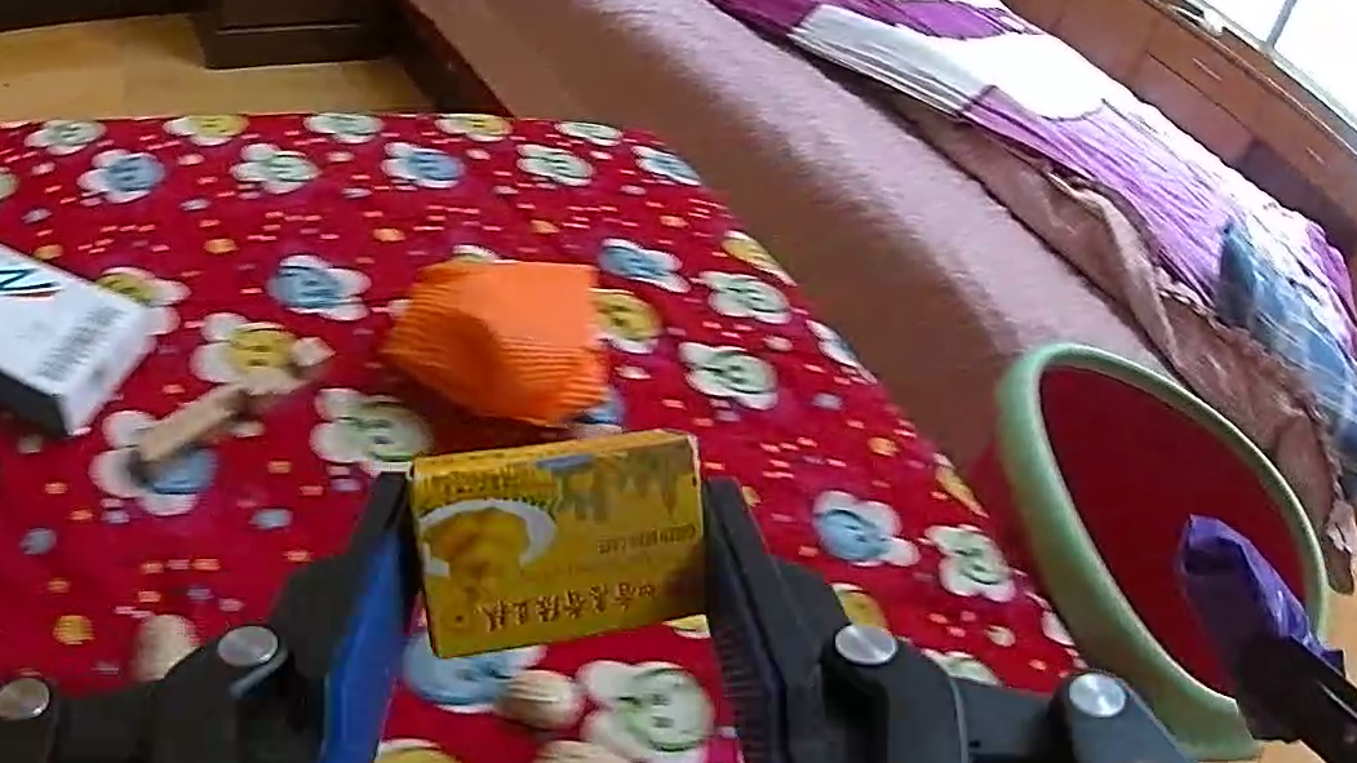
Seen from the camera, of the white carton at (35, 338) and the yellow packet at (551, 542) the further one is the white carton.
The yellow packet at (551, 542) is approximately 39 millimeters in width.
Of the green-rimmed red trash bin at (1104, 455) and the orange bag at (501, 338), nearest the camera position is the orange bag.
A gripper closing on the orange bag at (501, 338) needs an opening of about 72 millimeters.
